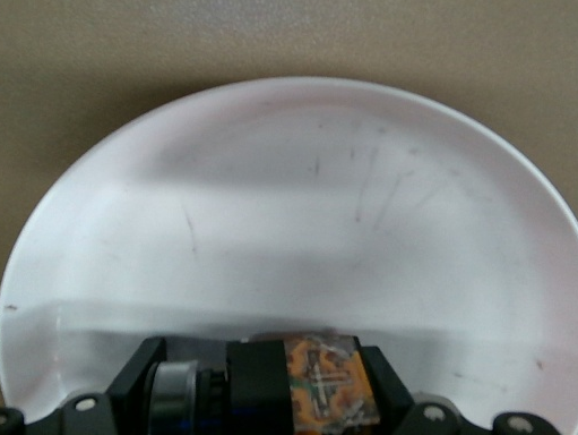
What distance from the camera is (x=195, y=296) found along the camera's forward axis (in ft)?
0.480

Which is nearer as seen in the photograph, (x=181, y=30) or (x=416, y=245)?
(x=181, y=30)

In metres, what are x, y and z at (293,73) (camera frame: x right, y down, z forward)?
(0.001, -0.041, 0.124)

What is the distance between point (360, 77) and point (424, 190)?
39 millimetres

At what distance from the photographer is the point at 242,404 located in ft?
0.397

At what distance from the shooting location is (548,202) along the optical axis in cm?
11.9

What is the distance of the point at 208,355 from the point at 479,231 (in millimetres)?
100

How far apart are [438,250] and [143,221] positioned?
9.4cm

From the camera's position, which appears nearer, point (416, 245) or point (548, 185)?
point (548, 185)

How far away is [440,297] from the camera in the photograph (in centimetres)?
14.7

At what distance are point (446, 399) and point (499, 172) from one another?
82mm

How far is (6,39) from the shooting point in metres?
0.121

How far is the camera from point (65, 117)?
0.421 ft

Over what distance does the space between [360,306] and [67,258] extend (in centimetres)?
9.4

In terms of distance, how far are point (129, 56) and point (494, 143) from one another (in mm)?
103

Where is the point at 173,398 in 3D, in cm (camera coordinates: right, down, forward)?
(-3.1, 4.9, 12.1)

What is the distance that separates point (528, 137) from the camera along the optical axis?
130 millimetres

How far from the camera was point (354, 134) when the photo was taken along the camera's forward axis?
0.126 m

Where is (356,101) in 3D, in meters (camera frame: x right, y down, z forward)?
(0.018, -0.031, 0.116)

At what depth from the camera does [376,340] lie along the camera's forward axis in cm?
15.2
